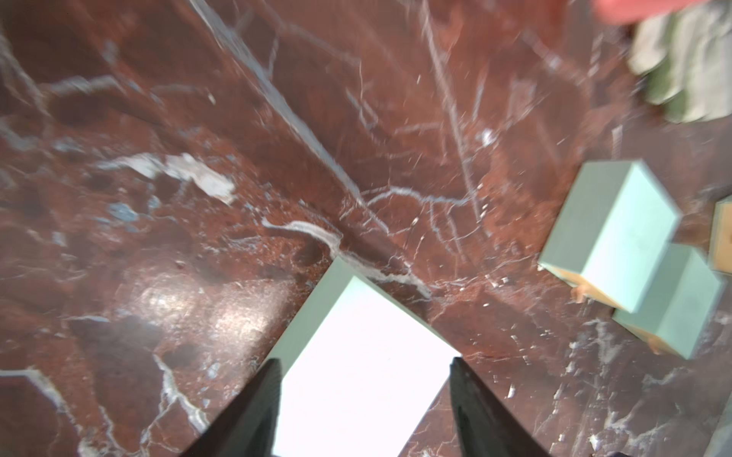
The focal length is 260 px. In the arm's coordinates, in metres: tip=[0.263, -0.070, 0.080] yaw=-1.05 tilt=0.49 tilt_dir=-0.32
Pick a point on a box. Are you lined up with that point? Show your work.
Box: at (618, 218)
Spot straight below the gripper: (339, 326)
Offset right in the picture ≈ 0.222 m
Offset up in the picture ≈ 0.040 m
Picture right, in the arm's axes = (cos(yaw), sin(yaw)) = (cos(-1.05), sin(-1.05)) = (0.498, -0.867)
Picture up, in the arm's axes = (-sin(yaw), cos(yaw)) = (0.867, 0.498)
Move = offset right × picture right + offset up × picture up = 0.222 × (0.498, -0.867) + 0.040 × (0.867, 0.498) = (0.145, -0.173) m
Target = tip + move = (0.263, -0.070) + (0.145, -0.173) = (0.408, -0.243) m
Length of the move = √(0.145² + (-0.173)²) = 0.226 m
Lined up (within 0.02 m)? 0.226 ≥ 0.02, so no
